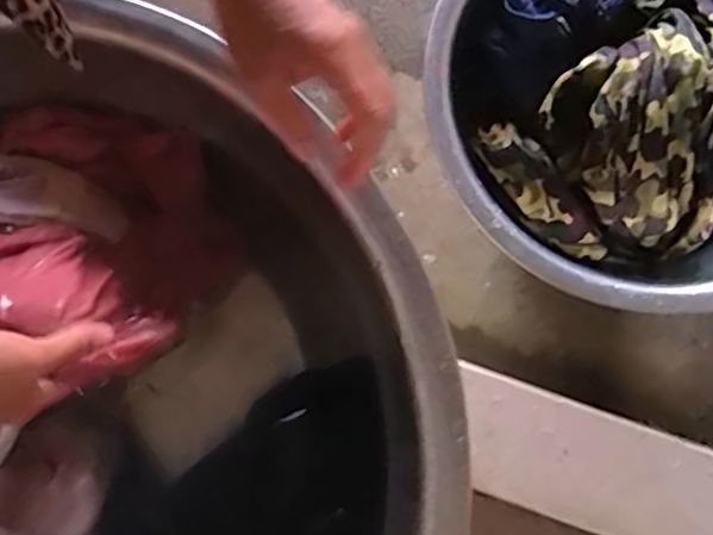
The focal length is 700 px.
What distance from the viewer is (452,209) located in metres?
1.047

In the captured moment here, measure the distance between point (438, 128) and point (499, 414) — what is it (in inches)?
10.51

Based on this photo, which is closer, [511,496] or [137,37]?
[137,37]

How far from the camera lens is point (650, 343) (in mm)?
1040

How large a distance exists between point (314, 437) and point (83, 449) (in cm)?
19.1

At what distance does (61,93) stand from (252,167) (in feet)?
0.579

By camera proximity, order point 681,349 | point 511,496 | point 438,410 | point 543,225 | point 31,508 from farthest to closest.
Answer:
point 681,349 → point 543,225 → point 511,496 → point 31,508 → point 438,410

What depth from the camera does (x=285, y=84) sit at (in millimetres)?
398

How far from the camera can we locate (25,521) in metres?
0.549

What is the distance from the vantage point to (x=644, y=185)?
0.650 meters

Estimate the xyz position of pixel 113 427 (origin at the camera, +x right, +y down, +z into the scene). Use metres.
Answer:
(-0.205, 0.133, 0.594)

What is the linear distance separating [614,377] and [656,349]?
0.071 meters

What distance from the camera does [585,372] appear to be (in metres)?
1.044

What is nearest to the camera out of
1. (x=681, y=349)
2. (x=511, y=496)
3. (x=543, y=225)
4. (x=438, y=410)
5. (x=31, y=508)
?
(x=438, y=410)

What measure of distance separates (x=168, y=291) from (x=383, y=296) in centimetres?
17.3

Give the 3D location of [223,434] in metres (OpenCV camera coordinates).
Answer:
(-0.116, 0.142, 0.611)

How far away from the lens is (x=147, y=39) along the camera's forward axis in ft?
1.567

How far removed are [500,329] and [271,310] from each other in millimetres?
534

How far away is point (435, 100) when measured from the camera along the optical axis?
646 millimetres

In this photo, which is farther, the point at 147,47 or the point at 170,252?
the point at 170,252

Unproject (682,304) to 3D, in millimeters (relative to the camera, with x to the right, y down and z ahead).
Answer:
(284, 31, 627)

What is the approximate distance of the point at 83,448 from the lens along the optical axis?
1.912ft
